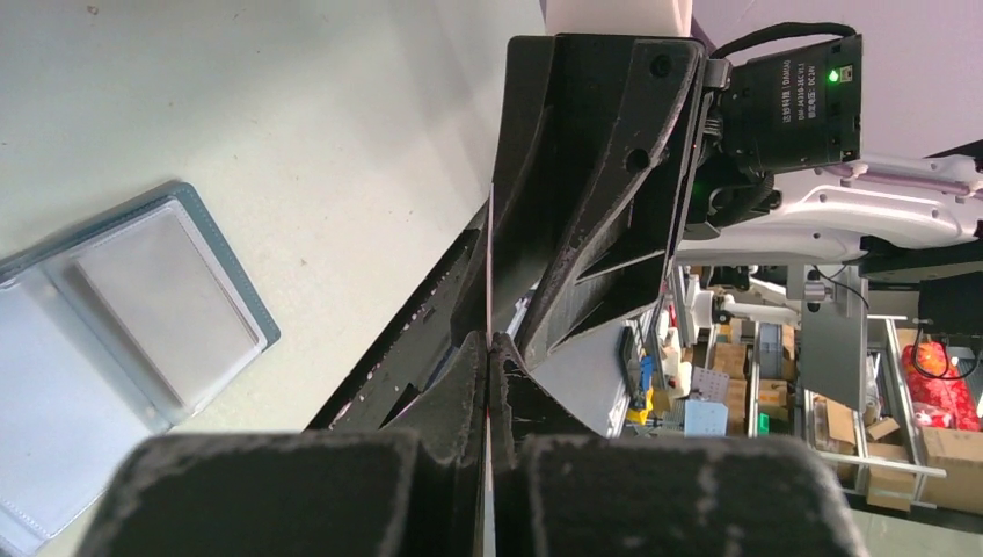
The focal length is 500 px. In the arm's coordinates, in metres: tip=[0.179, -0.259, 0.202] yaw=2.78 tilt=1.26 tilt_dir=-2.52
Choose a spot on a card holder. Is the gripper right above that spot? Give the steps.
Card holder: at (138, 324)
Spot straight below the gripper: (166, 324)
Error right in the image ≈ -0.013 m
Error up in the image ≈ 0.000 m
Image right, in the arm's axes = (cos(yaw), sin(yaw)) = (cos(2.78), sin(2.78)) = (-0.935, 0.354)
Image up, in the arm's axes = (-sin(yaw), cos(yaw)) = (-0.354, -0.935)
Move = error right · image right + error up · image up = -0.013 · (-0.935, 0.354) + 0.000 · (-0.354, -0.935) = (0.012, -0.005) m
New position = tip + move = (0.179, -0.259) + (0.012, -0.005) = (0.191, -0.264) m
Distance to move = √(0.012² + (-0.005)²) = 0.013 m
Lined up (within 0.02 m)? 0.013 < 0.02, so yes
